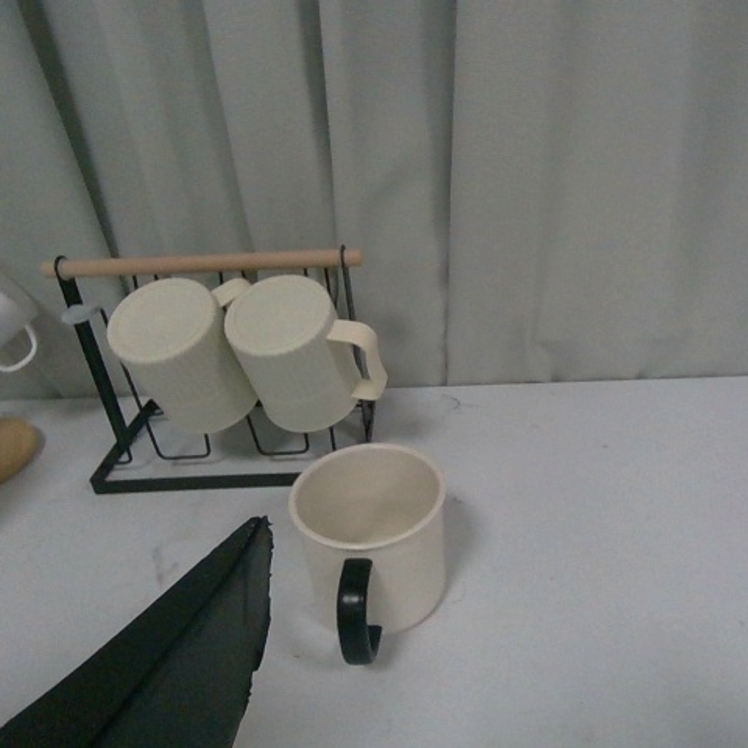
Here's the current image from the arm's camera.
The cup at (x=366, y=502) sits 35 cm from the gripper's fingertips.
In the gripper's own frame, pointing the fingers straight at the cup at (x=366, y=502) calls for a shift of 7 cm to the left and 22 cm down.
